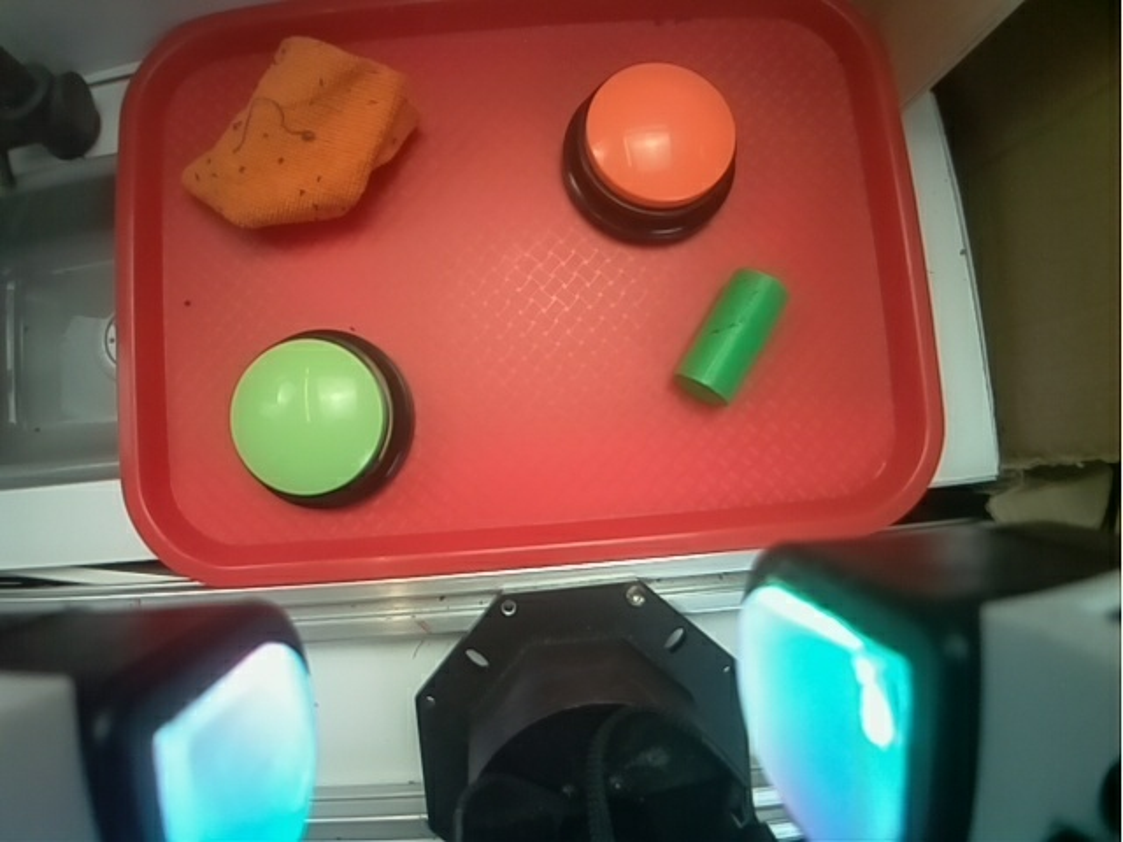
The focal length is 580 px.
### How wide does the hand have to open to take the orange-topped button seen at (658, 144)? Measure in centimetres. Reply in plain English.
Measured across, the orange-topped button seen at (658, 144) comes to 7.1 centimetres.

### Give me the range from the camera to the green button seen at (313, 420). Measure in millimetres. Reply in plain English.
The range from the camera to the green button seen at (313, 420) is 258 millimetres.

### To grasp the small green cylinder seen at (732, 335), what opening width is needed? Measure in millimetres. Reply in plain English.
The width across the small green cylinder seen at (732, 335) works out to 31 millimetres.

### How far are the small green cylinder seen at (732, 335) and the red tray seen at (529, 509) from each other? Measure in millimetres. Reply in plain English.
The direct distance between the small green cylinder seen at (732, 335) and the red tray seen at (529, 509) works out to 130 millimetres.

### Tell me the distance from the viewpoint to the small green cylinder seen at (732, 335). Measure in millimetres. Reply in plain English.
In camera coordinates, the small green cylinder seen at (732, 335) has a depth of 274 millimetres.

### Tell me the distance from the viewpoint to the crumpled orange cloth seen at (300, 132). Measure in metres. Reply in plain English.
The crumpled orange cloth seen at (300, 132) appears at a camera distance of 0.259 metres.

